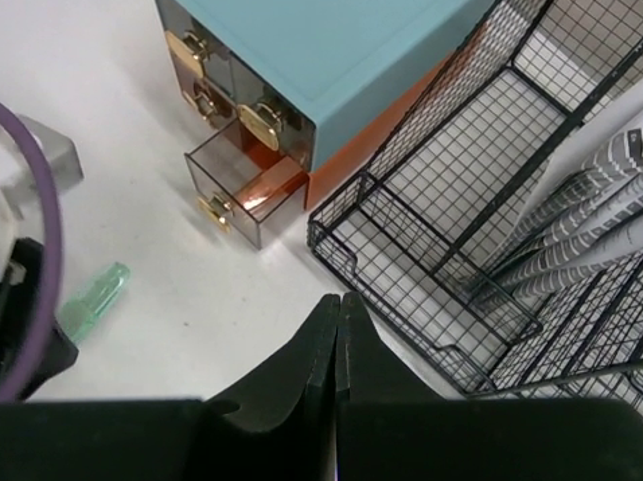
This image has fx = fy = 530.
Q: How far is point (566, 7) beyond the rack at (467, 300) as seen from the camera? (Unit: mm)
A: 89 millimetres
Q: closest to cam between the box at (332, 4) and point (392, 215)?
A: the box at (332, 4)
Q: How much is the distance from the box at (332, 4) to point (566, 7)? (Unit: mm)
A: 303 millimetres
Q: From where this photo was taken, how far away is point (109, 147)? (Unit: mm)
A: 482 millimetres
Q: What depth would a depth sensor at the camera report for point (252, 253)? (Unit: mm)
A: 458 millimetres
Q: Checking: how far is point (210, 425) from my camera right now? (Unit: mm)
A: 37 millimetres
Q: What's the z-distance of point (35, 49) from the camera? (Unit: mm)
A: 513 millimetres
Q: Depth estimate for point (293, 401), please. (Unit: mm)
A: 77 millimetres
